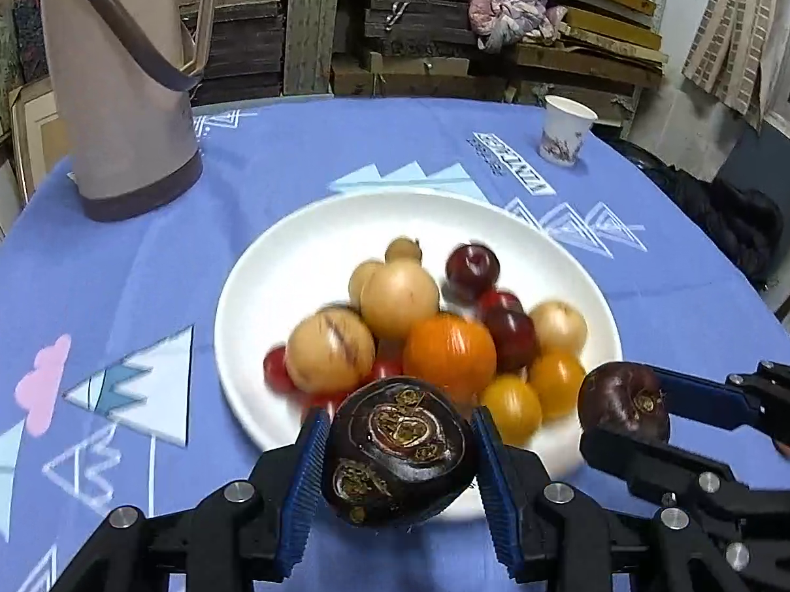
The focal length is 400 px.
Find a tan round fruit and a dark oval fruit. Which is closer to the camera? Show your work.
Tan round fruit: pixel (331, 351), depth ~ 18.1 cm
Dark oval fruit: pixel (400, 445), depth ~ 10.3 cm
Depths: 10.3 < 18.1
Closer to the camera: dark oval fruit
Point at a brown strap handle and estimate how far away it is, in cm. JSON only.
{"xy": [131, 36], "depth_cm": 22.2}
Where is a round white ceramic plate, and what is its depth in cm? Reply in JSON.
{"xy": [298, 266], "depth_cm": 28.6}
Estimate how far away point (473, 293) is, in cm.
26.7
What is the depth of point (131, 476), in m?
0.181
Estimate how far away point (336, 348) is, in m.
0.182
